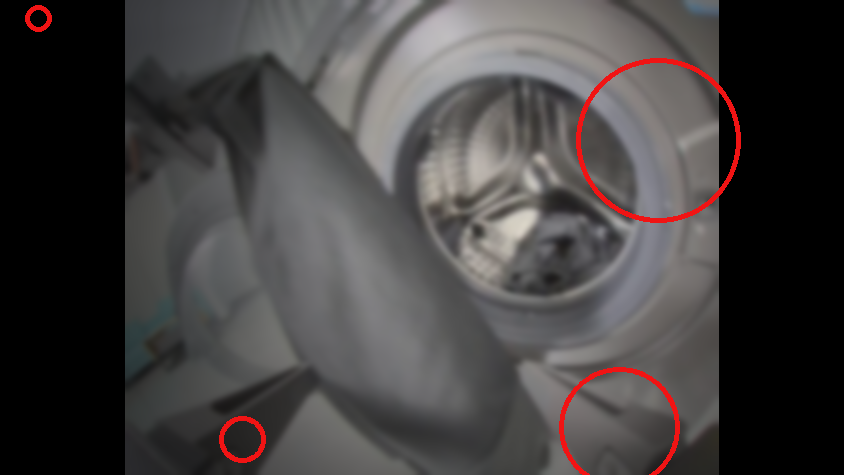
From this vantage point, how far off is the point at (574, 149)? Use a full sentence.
The point at (574, 149) is at a depth of 35.1cm.
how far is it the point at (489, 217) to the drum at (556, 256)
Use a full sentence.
The drum at (556, 256) lies at a distance from the point at (489, 217) of about 24.7cm.
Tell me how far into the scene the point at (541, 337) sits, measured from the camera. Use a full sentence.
Along the camera's viewing axis, the point at (541, 337) is 23.0cm out.
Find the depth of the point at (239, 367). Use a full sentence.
From the lens, the point at (239, 367) is about 28.9cm away.
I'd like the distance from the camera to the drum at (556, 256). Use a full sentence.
Relative to the camera, the drum at (556, 256) sits at a depth of 32.1cm.
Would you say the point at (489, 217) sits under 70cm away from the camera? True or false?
true
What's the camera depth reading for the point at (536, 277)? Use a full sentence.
In camera coordinates, the point at (536, 277) has a depth of 33.4cm.
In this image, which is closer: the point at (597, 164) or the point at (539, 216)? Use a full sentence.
In this photo, of the point at (597, 164) and the point at (539, 216), the one closer to the camera is the point at (597, 164).
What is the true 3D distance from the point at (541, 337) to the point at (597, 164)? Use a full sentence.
distance from the point at (541, 337) to the point at (597, 164) is roughly 34.1cm
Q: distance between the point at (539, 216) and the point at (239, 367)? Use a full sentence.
Between the point at (539, 216) and the point at (239, 367), the distance is 70.9cm.
